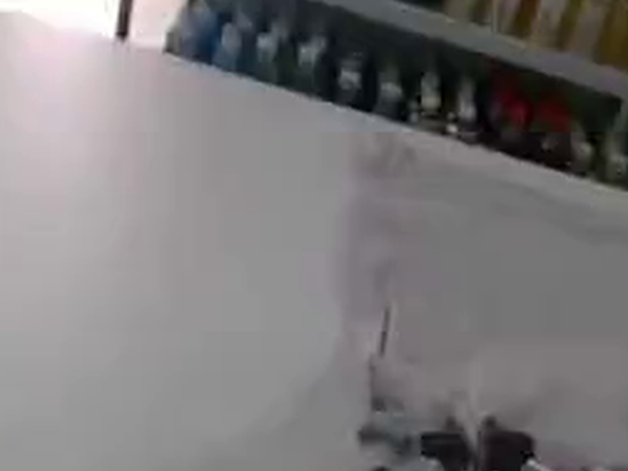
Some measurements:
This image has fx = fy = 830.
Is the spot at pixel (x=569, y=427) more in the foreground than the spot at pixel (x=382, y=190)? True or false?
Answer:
True.
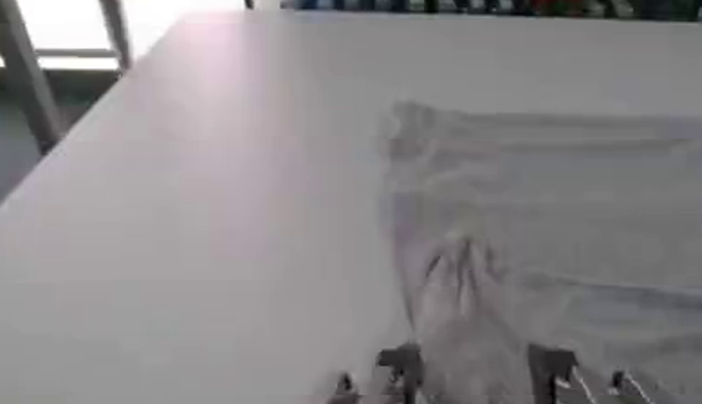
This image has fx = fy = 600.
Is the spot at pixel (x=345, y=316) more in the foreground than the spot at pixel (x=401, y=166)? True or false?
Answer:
True.
